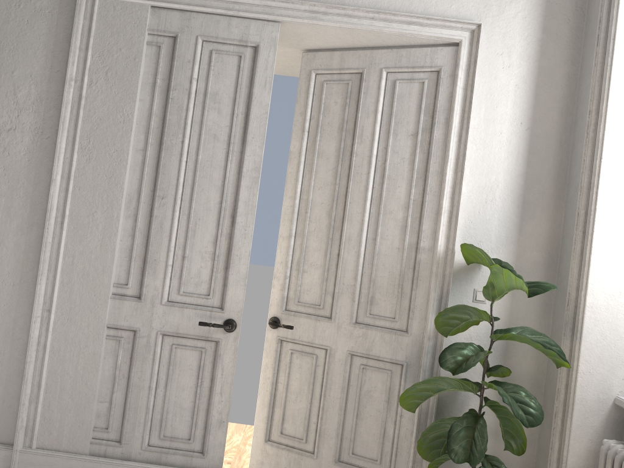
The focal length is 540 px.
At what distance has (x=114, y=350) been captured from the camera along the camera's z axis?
321 centimetres

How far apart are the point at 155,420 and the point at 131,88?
1.97 metres

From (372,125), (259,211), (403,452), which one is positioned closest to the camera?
(403,452)

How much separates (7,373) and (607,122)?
3619 mm

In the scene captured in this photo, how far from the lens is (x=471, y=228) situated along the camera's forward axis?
10.4 ft

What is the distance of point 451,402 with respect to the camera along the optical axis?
313cm

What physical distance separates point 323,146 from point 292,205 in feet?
1.42

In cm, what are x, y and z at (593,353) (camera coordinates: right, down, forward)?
(144, 59, 277)

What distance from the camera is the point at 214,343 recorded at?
10.5ft

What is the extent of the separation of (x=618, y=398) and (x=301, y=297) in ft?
6.06

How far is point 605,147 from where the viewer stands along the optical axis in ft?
9.19

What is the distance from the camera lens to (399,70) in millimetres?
3355

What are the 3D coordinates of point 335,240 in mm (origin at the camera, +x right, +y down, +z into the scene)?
(150, 11, 3448)

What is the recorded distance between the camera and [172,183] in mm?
3211

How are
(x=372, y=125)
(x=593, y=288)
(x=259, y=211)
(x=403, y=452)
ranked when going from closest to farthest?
1. (x=593, y=288)
2. (x=403, y=452)
3. (x=372, y=125)
4. (x=259, y=211)

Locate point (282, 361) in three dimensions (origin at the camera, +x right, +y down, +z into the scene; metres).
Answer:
(-0.19, 0.80, 3.53)

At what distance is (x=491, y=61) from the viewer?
10.5ft

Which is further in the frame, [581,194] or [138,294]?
[138,294]

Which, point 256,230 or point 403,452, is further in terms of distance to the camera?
point 256,230

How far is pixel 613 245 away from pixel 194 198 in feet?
7.60

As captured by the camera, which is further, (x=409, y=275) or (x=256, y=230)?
(x=256, y=230)

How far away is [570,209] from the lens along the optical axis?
10.1 feet

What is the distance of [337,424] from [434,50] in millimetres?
2356
